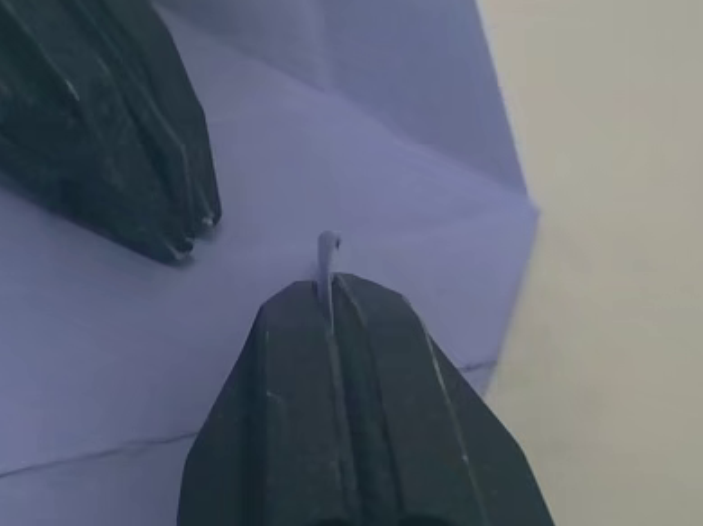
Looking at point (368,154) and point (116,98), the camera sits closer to point (116,98).
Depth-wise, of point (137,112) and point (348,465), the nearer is point (348,465).
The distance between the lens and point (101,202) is 0.096 metres.
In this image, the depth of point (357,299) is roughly 0.082 metres.
